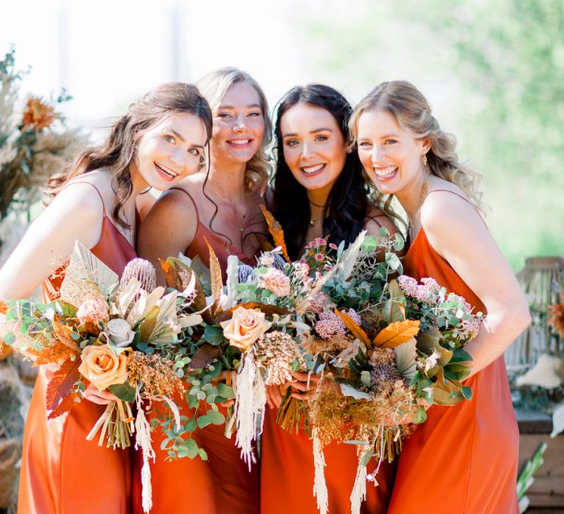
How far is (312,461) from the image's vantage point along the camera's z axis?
3224 mm

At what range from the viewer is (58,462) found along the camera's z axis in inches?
114

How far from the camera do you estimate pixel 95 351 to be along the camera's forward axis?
2576 millimetres

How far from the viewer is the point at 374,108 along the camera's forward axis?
3334 mm

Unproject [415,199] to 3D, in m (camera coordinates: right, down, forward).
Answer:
(0.53, -0.23, 3.35)

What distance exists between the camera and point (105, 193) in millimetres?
3132

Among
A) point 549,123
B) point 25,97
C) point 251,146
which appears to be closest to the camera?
point 251,146

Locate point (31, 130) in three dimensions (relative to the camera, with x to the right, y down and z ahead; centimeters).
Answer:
(-136, -69, 454)

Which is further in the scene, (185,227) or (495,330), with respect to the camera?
(185,227)

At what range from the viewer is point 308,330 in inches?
108

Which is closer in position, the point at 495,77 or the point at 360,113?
the point at 360,113

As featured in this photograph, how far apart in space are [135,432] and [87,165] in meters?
1.05

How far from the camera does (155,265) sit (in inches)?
135

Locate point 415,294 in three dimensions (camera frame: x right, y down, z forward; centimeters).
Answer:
(45, 13, 286)

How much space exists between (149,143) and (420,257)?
3.71ft

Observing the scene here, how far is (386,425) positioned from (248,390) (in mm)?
529

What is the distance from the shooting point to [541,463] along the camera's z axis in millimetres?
4504

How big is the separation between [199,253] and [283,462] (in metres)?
0.93

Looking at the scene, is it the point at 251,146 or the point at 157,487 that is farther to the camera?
the point at 251,146

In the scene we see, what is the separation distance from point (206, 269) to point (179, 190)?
72cm

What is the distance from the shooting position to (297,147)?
3.79m

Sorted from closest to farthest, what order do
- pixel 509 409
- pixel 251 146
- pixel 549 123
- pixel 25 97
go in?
pixel 509 409 < pixel 251 146 < pixel 25 97 < pixel 549 123

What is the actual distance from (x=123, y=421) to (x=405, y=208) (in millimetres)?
1414
